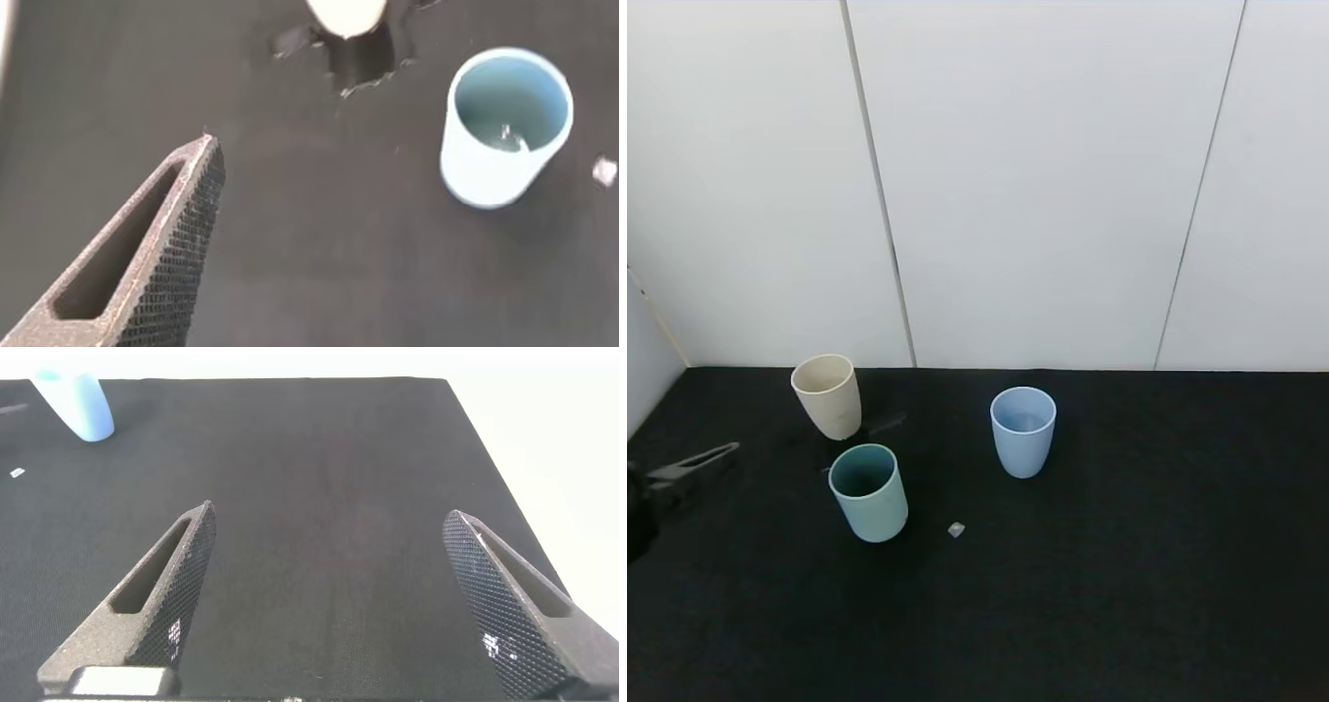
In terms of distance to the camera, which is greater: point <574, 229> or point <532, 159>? Point <574, 229>
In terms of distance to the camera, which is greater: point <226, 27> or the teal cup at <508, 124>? Point <226, 27>
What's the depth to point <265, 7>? Roughly 47.2 centimeters
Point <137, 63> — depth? Roughly 47.2 centimeters
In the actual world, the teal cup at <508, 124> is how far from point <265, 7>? Roughly 23.2 centimeters
